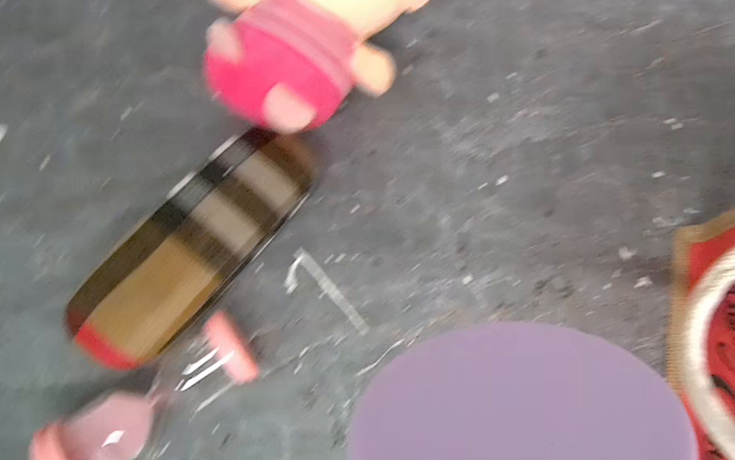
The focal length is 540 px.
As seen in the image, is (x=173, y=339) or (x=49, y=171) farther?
(x=49, y=171)

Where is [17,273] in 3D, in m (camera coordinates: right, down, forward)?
(-0.199, 0.021, 0.396)

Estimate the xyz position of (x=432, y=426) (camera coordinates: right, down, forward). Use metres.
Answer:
(0.009, 0.025, 0.075)

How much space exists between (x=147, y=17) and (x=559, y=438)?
456 mm

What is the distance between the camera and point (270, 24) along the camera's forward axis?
36.7 cm

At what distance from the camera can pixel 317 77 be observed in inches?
14.24

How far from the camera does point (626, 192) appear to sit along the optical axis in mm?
401

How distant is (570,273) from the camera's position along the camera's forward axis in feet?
1.258

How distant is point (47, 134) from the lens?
1.387ft

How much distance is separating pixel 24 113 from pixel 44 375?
0.165m

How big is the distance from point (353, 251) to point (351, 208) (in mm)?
30

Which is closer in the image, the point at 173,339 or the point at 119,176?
the point at 173,339

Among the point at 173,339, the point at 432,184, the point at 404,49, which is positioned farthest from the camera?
the point at 404,49

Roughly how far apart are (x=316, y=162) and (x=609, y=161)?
0.232 m

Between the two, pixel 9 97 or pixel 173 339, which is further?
pixel 9 97

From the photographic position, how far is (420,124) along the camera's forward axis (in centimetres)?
41.9

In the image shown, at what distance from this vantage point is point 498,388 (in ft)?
0.257

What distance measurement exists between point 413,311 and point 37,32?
325mm

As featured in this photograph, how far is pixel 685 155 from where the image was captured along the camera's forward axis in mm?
410

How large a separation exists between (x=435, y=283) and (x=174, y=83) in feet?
0.760

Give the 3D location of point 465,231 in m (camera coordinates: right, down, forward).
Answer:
(0.074, 0.001, 0.395)

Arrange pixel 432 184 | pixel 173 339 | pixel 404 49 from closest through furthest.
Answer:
1. pixel 173 339
2. pixel 432 184
3. pixel 404 49

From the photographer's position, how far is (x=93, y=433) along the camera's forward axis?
33.8 centimetres
